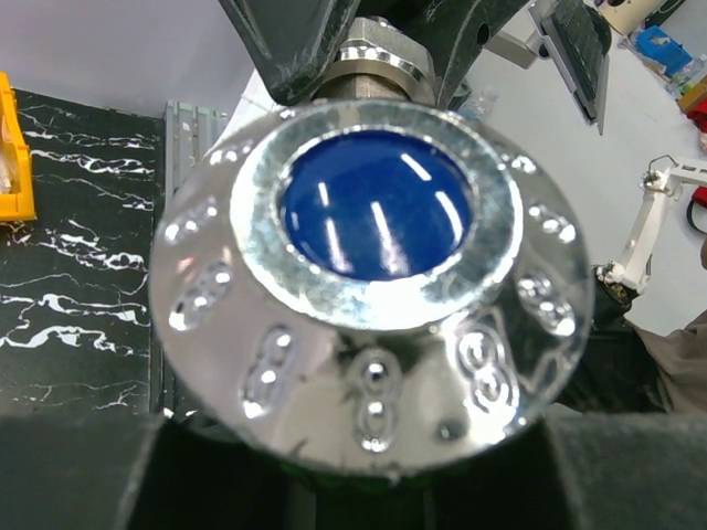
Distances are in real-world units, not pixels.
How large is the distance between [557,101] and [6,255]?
106.72 inches

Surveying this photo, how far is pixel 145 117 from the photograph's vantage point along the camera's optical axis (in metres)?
0.746

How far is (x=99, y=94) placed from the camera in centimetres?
72.6

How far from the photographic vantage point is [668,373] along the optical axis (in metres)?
0.941

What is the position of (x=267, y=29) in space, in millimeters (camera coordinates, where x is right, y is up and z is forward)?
(-21, 58, 118)

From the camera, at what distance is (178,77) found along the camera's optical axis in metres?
0.748

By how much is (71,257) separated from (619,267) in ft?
3.031

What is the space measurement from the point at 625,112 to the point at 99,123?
2.365 meters

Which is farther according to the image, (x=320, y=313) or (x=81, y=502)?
(x=320, y=313)

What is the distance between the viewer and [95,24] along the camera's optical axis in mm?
659

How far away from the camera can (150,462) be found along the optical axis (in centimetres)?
4.6

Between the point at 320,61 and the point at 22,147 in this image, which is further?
the point at 22,147

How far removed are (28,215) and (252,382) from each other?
59.3 cm

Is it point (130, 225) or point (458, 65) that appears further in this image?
point (130, 225)

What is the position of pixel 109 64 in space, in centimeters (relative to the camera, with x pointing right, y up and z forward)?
(-35.6, 29.4, 70.8)

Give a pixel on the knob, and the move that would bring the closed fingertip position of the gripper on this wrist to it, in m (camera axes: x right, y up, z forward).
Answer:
(369, 265), offset (-0.001, 0.019, -0.080)

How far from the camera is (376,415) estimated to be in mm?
60

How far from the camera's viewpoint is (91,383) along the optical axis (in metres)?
0.494
